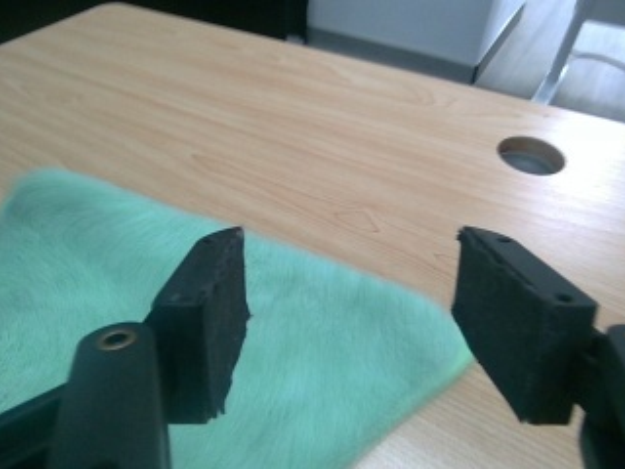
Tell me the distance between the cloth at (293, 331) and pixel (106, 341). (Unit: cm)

Around 16.1 centimeters.

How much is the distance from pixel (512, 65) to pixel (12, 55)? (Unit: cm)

Around 173.2 centimeters.

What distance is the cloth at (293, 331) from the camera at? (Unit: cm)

Around 22.2 centimeters.

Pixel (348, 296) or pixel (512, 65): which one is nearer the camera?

Pixel (348, 296).

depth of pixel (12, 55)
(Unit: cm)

Around 44.8 centimeters.

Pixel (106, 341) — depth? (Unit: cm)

Around 6.6 centimeters.

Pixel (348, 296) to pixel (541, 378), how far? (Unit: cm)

Around 16.7 centimeters.

